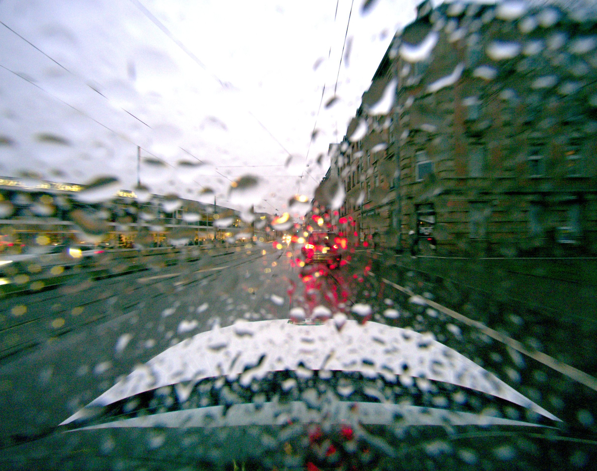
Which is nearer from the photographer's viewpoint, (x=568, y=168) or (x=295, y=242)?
(x=295, y=242)

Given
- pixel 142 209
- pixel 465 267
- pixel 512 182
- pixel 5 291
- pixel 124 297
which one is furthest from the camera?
pixel 142 209

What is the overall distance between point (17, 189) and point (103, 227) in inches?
274

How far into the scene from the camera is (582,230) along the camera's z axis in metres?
14.7

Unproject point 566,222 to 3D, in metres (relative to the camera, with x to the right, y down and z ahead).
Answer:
(17.11, -0.72, 14.46)

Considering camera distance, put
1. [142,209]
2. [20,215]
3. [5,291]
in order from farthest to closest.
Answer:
[142,209] > [20,215] > [5,291]

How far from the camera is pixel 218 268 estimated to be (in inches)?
417

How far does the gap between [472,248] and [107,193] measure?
34.8 m

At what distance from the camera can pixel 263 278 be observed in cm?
795

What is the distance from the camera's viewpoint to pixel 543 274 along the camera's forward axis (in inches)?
298

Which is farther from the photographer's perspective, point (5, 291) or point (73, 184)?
point (73, 184)

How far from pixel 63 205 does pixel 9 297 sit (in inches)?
935

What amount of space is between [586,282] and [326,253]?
7.77m

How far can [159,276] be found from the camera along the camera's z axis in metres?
8.59

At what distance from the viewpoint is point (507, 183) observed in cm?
1424

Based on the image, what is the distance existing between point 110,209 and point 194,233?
11932 millimetres

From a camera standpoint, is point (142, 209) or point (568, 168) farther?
point (142, 209)

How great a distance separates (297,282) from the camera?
948 centimetres

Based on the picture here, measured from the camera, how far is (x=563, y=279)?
266 inches

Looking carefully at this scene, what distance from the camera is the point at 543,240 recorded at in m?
14.5

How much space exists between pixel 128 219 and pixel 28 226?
7738 mm

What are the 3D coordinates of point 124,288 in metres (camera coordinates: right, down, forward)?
(-5.17, 1.56, 6.49)

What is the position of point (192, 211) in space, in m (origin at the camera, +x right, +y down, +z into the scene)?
(-17.63, -3.63, 35.63)
